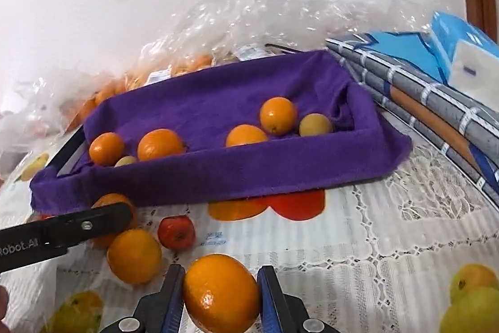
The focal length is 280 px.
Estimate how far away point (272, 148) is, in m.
0.173
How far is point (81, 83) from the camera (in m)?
0.409
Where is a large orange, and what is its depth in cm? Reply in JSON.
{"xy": [222, 295], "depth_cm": 10.2}
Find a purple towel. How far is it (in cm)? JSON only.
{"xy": [202, 105], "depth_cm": 33.2}
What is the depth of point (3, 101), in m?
0.577
